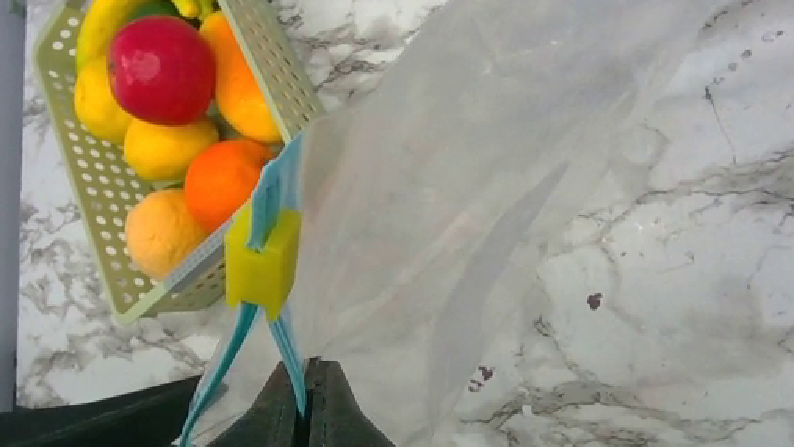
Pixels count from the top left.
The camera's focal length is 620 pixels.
Input: Can you tell whether the toy fruits at 160,69 is broader than 5 centimetres? Yes or no?
Output: Yes
Input: Can you tell me whether the zip-top bag at 509,182 or the basket at 96,221 is closer to the camera?
Output: The zip-top bag
Input: For this image, determine the depth of the toy fruits at 160,69. (in centimeters) No need to be exact. Say it as you would aloud.
Output: Forty-one centimetres
